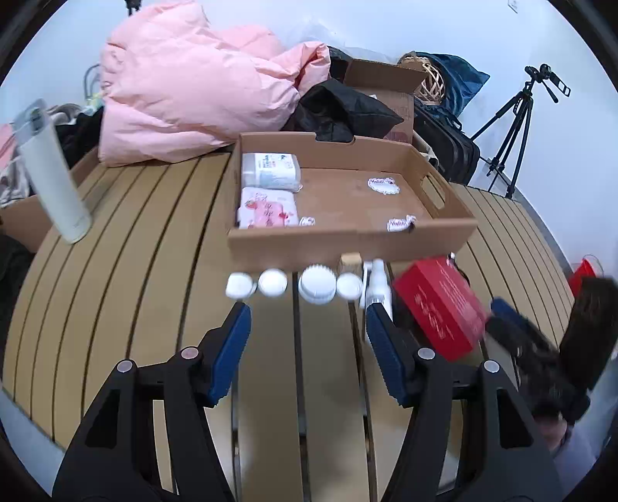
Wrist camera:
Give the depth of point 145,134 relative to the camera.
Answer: Point 145,134 sits about 11.9 in away.
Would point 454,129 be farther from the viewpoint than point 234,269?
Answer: Yes
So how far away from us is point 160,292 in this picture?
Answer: Roughly 8.6 in.
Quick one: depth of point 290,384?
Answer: Maybe 7.2 in.
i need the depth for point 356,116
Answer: About 15.0 in from the camera.
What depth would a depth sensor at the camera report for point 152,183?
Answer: It's roughly 13.0 in from the lens.
